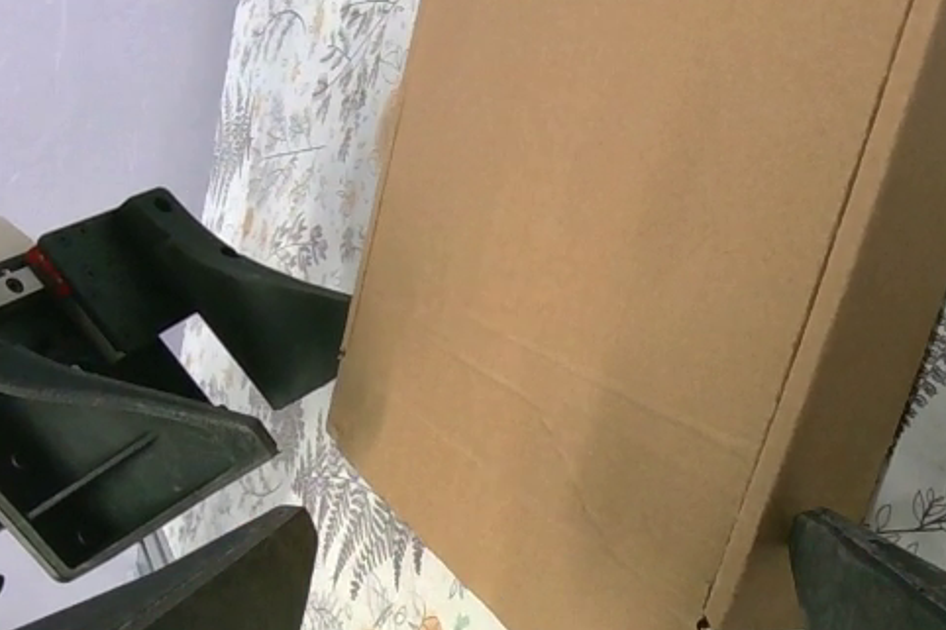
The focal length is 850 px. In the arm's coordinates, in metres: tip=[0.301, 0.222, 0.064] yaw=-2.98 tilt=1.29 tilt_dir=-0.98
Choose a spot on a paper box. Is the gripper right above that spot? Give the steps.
Paper box: at (638, 315)
Where the gripper would land: (664, 531)
Error right in the picture ≈ -0.005 m
Error up in the picture ≈ 0.044 m
Picture right, in the arm's axes = (cos(yaw), sin(yaw)) = (cos(-2.98), sin(-2.98)) = (-0.987, -0.161)
Picture up, in the arm's axes = (-sin(yaw), cos(yaw)) = (0.161, -0.987)
Move = error right · picture right + error up · picture up = -0.005 · (-0.987, -0.161) + 0.044 · (0.161, -0.987) = (0.012, -0.043) m
New position = tip + move = (0.301, 0.222) + (0.012, -0.043) = (0.313, 0.179) m
Distance to move = √(0.012² + (-0.043)²) = 0.045 m
Lined up (within 0.02 m)? 0.045 ≥ 0.02, so no
